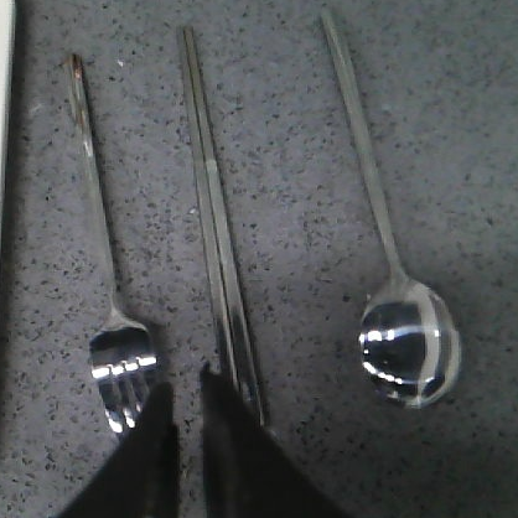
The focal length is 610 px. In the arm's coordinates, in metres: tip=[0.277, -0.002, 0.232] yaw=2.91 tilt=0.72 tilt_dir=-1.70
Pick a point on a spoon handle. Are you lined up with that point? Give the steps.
Spoon handle: at (338, 50)
Spot straight below the gripper: (195, 425)
Offset right in the picture ≈ 0.059 m
Offset up in the picture ≈ 0.176 m
Picture right, in the arm's axes = (cos(yaw), sin(yaw)) = (cos(2.91), sin(2.91)) = (-0.973, 0.230)
Picture up, in the arm's axes = (-sin(yaw), cos(yaw)) = (-0.230, -0.973)
Move = offset right · picture right + offset up · picture up = 0.059 · (-0.973, 0.230) + 0.176 · (-0.230, -0.973) = (-0.098, -0.158) m
Target = tip + move = (0.277, -0.002) + (-0.098, -0.158) = (0.179, -0.160) m
Length of the move = √((-0.098)² + (-0.158)²) = 0.186 m
Lined up (within 0.02 m)? 0.186 ≥ 0.02, so no
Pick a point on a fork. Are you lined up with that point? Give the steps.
Fork: at (124, 362)
Spot straight below the gripper: (195, 425)
Offset right in the picture ≈ -0.036 m
Offset up in the picture ≈ 0.035 m
Picture right, in the arm's axes = (cos(yaw), sin(yaw)) = (cos(2.91), sin(2.91)) = (-0.973, 0.230)
Picture up, in the arm's axes = (-sin(yaw), cos(yaw)) = (-0.230, -0.973)
Move = offset right · picture right + offset up · picture up = -0.036 · (-0.973, 0.230) + 0.035 · (-0.230, -0.973) = (0.027, -0.042) m
Target = tip + move = (0.277, -0.002) + (0.027, -0.042) = (0.304, -0.044) m
Length of the move = √(0.027² + (-0.042)²) = 0.050 m
Lined up (within 0.02 m)? 0.050 ≥ 0.02, so no
